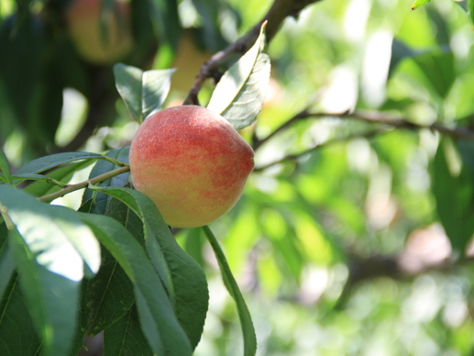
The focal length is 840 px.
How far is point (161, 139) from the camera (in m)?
0.479
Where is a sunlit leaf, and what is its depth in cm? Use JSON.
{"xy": [47, 230], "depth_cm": 37.1}
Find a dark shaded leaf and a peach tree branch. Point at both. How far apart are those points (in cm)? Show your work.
Dark shaded leaf: pixel (170, 262), depth ≈ 43.0 cm
Peach tree branch: pixel (83, 183), depth ≈ 46.9 cm
Difference across the image ≈ 6.4 cm
Depth difference = 46.9 - 43.0 = 3.9 cm
Distance = √(difference across the image² + depth difference²) = √(6.4² + 3.9²) = 7.5 cm
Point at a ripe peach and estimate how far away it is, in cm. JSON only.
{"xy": [190, 164], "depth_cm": 47.1}
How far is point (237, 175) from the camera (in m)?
0.485
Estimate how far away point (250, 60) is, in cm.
51.5
